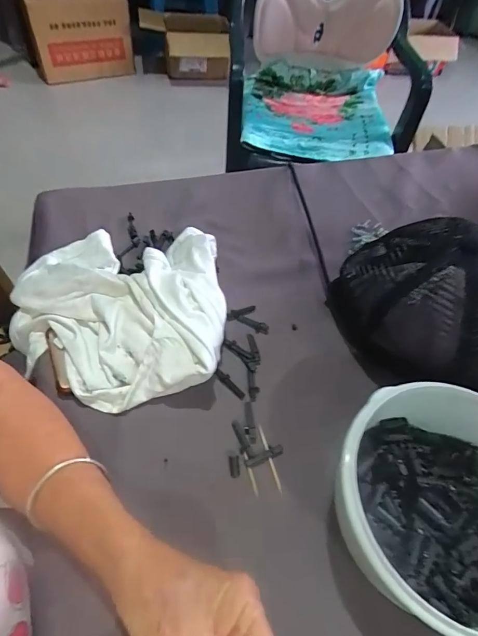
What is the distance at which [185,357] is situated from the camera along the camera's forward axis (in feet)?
1.16

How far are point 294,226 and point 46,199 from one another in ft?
1.07

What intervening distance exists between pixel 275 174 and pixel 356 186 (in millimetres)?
131

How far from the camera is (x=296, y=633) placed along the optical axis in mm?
280

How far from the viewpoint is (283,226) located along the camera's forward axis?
50.9cm

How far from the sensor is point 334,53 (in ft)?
3.21

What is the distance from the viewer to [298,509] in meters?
0.32

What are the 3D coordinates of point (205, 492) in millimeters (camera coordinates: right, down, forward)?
(-28, 145, 323)

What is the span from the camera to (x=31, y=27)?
155.3cm

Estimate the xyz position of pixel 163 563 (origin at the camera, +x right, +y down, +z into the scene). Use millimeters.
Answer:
(-46, 150, 237)

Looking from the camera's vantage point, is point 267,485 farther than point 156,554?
Yes

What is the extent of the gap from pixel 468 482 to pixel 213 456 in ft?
0.70

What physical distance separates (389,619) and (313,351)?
0.739 ft

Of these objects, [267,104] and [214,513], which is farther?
[267,104]

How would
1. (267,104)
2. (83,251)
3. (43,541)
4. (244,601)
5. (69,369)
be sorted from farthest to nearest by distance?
(267,104), (83,251), (69,369), (43,541), (244,601)

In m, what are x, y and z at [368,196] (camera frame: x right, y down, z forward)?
(0.200, -0.188, 0.604)

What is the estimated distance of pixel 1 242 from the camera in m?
1.33

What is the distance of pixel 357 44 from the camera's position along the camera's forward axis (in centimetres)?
93.2

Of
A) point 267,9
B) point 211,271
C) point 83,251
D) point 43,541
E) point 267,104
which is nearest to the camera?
point 43,541

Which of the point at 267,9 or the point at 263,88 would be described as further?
the point at 263,88

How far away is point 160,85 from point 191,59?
247 millimetres

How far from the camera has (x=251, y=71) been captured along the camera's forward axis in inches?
40.94

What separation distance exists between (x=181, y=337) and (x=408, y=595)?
0.801 ft
